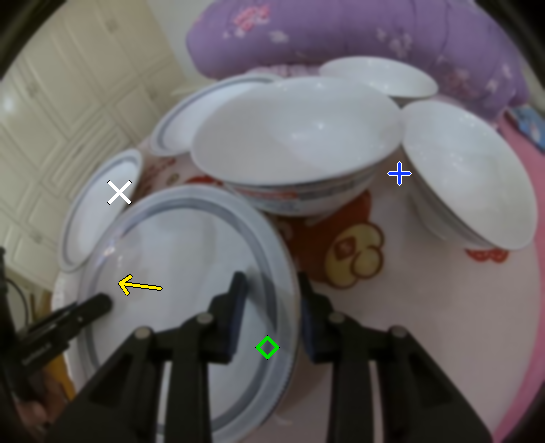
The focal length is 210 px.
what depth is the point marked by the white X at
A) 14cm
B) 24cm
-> B)
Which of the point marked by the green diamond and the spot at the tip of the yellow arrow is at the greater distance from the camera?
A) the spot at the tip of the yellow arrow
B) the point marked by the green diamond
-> A)
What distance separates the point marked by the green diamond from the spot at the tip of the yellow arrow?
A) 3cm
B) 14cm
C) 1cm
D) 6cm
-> B)
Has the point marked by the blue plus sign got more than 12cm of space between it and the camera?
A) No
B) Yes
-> B)
